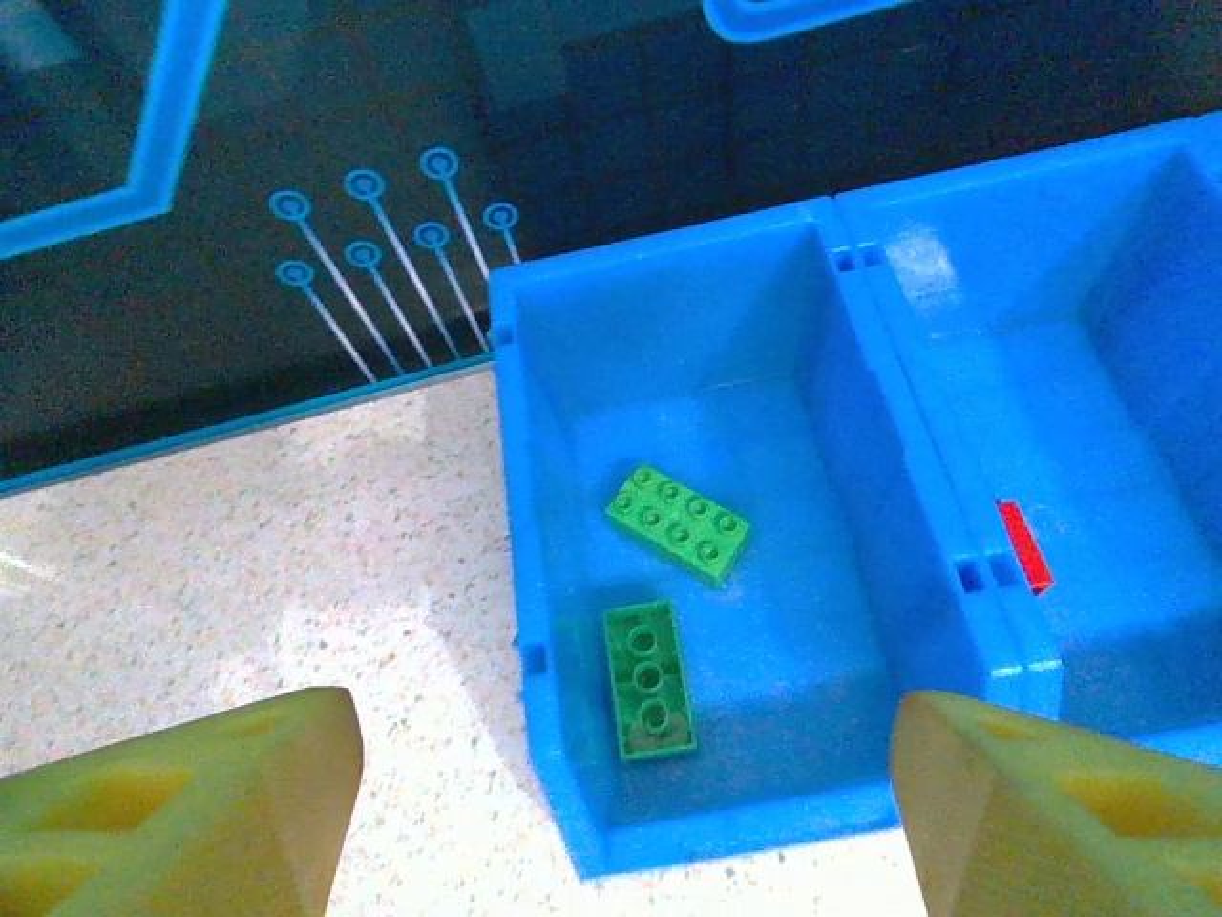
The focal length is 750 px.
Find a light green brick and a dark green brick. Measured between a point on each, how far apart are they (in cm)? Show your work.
Light green brick: at (678, 524), depth ≈ 35.4 cm
Dark green brick: at (650, 681), depth ≈ 32.9 cm
Gap across the image ≈ 6.9 cm
Depth gap = 35.4 − 32.9 = 2.5 cm
Total distance = √(gap across the image² + depth gap²) = √(6.9² + 2.5²) = 7.3 cm
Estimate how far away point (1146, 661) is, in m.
0.314
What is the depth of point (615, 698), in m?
0.316
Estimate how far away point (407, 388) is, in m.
0.457
